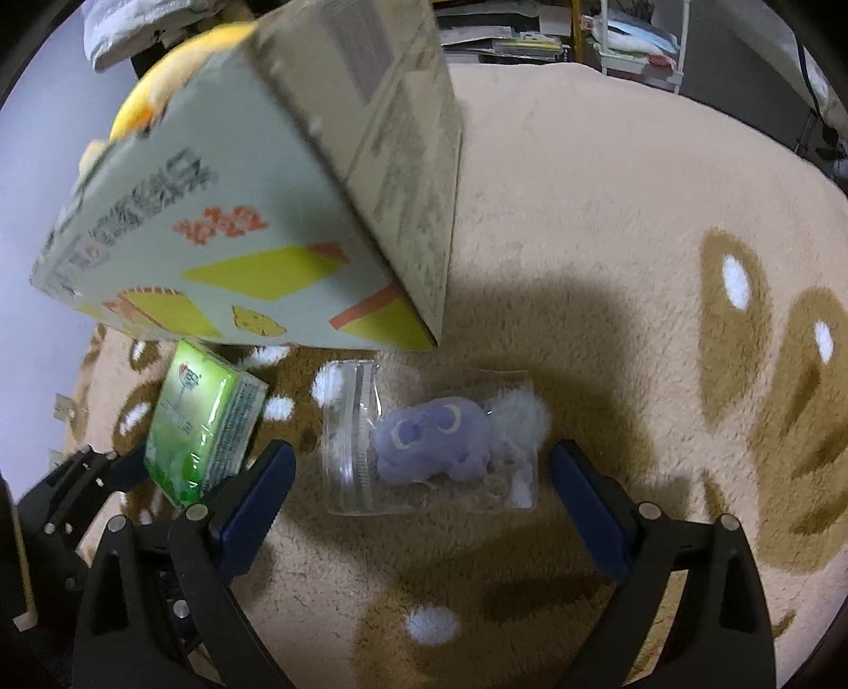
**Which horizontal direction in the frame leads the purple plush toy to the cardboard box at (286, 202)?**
left

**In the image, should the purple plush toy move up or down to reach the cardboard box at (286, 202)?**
up

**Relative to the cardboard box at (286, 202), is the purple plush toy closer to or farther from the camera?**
farther

